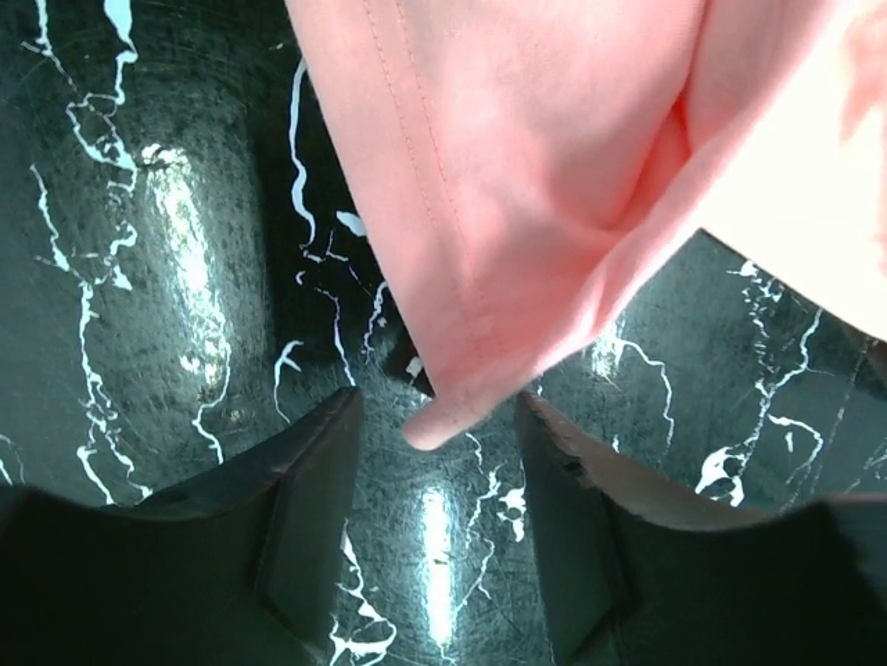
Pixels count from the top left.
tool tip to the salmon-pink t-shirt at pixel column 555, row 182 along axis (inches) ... 1.6
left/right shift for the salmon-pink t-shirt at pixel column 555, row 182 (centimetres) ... 3.0 right
